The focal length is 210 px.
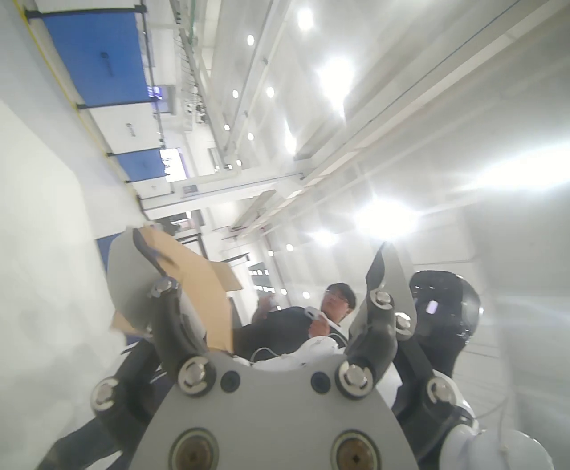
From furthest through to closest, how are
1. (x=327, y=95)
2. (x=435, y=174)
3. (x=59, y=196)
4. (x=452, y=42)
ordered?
(x=327, y=95) > (x=435, y=174) > (x=452, y=42) > (x=59, y=196)

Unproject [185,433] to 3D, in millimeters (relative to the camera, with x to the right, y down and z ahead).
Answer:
(-23, 49, 50)

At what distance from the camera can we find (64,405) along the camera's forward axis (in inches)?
11.78

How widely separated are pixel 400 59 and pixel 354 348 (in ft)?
15.63

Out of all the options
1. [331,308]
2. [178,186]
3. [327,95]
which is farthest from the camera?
[178,186]

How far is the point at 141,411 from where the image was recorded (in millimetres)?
66

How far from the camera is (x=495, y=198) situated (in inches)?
122.12

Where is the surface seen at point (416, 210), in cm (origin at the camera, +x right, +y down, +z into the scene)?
(281.0, -48.2, 421.5)

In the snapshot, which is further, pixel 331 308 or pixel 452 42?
pixel 452 42

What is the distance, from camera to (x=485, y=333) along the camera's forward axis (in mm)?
3158

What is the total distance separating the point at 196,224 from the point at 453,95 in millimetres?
7001

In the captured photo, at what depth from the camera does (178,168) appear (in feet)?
21.19

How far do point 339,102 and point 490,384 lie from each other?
18.609ft

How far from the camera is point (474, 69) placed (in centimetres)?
270.5

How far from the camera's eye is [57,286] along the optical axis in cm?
40.1

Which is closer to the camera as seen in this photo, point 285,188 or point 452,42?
point 452,42

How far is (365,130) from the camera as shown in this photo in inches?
162.74

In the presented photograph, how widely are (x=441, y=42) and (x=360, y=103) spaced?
1.55 m

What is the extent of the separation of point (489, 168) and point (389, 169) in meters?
1.67

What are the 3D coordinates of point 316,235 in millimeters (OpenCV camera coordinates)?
(1252, 13, 6752)

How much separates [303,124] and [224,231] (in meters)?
4.59

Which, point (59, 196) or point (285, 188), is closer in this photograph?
point (59, 196)

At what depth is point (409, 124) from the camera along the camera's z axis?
3.83m
